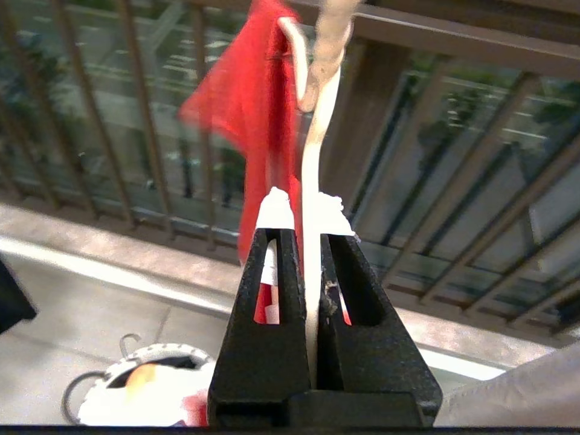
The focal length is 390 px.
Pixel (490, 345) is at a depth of 1153 millimeters.
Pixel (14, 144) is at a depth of 976 millimeters.
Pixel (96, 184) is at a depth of 1108 millimeters.
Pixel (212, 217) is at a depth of 1116 millimeters.
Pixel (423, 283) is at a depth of 1148 millimeters.
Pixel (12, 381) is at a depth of 1225 millimeters.
